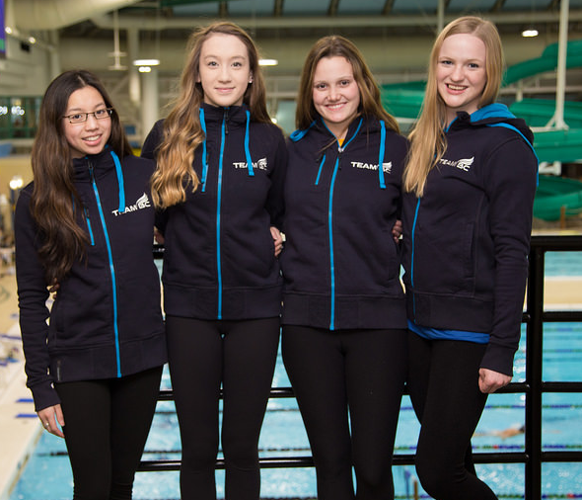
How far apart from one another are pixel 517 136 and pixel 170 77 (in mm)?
21007

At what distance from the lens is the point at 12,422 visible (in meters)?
5.85

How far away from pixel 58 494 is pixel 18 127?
16.8 metres

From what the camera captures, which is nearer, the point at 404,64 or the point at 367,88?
the point at 367,88

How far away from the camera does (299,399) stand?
1847 mm

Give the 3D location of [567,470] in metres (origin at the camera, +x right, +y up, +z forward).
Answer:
(2.57, -2.05, 6.53)

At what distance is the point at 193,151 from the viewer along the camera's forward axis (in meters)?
1.83

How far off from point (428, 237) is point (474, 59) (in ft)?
1.47

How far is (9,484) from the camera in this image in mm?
4897

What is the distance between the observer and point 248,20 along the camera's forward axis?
55.9 feet

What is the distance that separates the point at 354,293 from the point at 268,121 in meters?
0.55

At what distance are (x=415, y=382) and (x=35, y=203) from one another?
1.05m

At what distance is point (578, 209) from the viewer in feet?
49.8

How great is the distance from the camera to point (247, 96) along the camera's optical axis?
6.38ft

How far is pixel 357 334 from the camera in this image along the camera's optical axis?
71.3 inches

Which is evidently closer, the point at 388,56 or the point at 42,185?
the point at 42,185

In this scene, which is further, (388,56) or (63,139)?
(388,56)

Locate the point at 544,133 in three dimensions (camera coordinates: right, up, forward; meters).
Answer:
(4.08, 1.87, 11.37)

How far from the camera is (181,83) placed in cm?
192

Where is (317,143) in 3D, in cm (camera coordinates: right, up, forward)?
(7, 29, 192)

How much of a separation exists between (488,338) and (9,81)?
1735 cm
